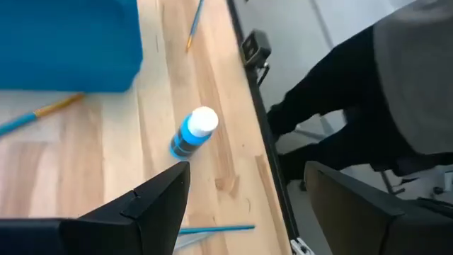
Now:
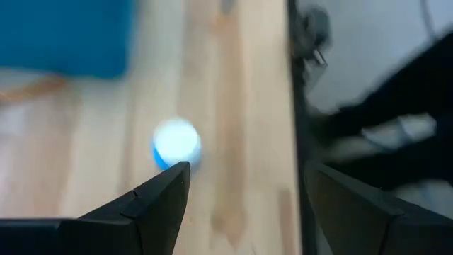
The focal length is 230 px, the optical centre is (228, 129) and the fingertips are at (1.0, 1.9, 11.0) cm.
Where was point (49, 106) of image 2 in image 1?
[75, 117]
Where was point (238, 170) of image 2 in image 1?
[226, 148]
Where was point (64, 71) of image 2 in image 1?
[83, 89]
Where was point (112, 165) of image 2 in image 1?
[137, 157]
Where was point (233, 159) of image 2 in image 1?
[220, 142]
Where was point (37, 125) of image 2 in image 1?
[70, 131]
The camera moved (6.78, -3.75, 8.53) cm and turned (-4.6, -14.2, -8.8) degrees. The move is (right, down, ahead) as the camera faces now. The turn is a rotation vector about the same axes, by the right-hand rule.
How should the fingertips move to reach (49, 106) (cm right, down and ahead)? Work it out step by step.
Same point in image 1: (75, 117)
Lens distortion: small
Corrected for the turn = (75, 117) rotated by (4.6, 14.2, 8.8) degrees = (150, 84)
Shift in x = 150 - 49 = 101 px
Pixels from centre = 150 - 228 = -78 px
Depth = (focal length * move right - pixels from centre * move ahead) / shift = (230 * 6.78 - (-78) * 8.53) / 101 = (1559.4 - (-665.34)) / 101 = 2224.74 / 101 = 22.0 cm
Right of the camera ≈ -17.4 cm
Down from the camera ≈ -2.2 cm
Offset = (right, down, depth) - fingertips = (-17.4, -2.2, 22.0) - (1.0, 1.9, 11.0) = (-18.4, -4.1, 11.0) cm
Between the fingers? no
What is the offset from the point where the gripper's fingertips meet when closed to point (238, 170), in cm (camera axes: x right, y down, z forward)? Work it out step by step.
Same point in image 1: (226, 148)
Lens distortion: small
Corrected for the turn = (226, 148) rotated by (4.6, 14.2, 8.8) degrees = (282, 134)
Shift in x = 282 - 238 = 44 px
Pixels from centre = 282 - 228 = 54 px
Depth = (focal length * move right - pixels from centre * move ahead) / shift = (230 * 6.78 - 54 * 8.53) / 44 = (1559.4 - 460.62) / 44 = 1098.78 / 44 = 25.0 cm
Right of the camera = (x - centre x) * depth / focal length = (238 - 228) * 25.0 / 230 = 1.1 cm
Down from the camera = (y - centre y) * depth / focal length = (170 - 129) * 25.0 / 230 = 4.5 cm
Offset = (right, down, depth) - fingertips = (1.1, 4.5, 25.0) - (1.0, 1.9, 11.0) = (0.1, 2.6, 14.0) cm
Between the fingers? no
